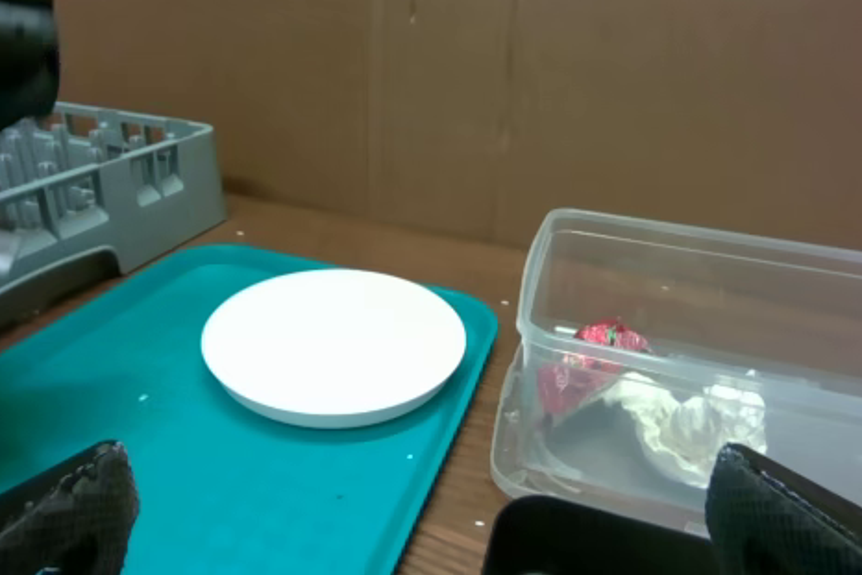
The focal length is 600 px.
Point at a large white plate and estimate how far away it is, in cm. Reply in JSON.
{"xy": [332, 342], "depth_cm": 44.4}
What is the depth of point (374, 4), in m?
0.592
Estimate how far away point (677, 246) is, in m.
0.424
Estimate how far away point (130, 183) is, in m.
0.540
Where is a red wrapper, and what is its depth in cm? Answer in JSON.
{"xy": [578, 378], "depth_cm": 30.2}
